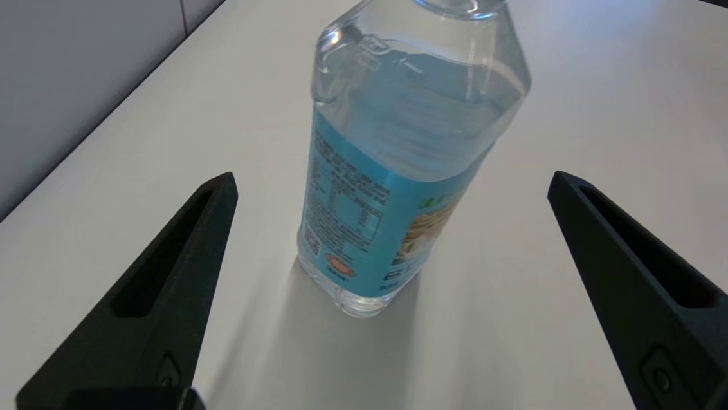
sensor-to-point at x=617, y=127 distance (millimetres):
346
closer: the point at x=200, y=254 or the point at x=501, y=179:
point at x=200, y=254
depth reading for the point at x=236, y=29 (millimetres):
342
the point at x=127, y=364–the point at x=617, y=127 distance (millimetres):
388
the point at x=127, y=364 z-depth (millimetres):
64
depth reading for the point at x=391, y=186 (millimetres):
126
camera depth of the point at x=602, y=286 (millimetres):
95
